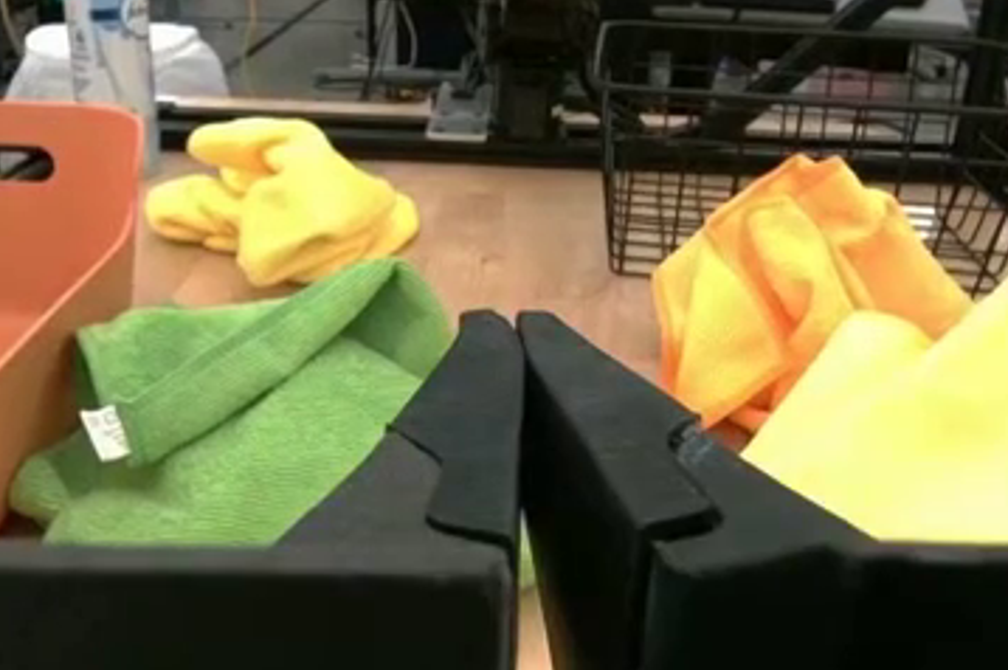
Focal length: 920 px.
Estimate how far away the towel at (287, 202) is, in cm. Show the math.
Actual span ~ 9.5 cm
Edges: (248, 275), (323, 137)
Span in pixels = sqrt((323 - 248)**2 + (275 - 137)**2) = 157 px
Distance = focal length * actual span / span in pixels = 920 * 9.5 / 157 = 55.7 cm
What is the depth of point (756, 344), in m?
0.400
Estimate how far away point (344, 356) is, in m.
0.373
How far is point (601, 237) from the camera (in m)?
0.628
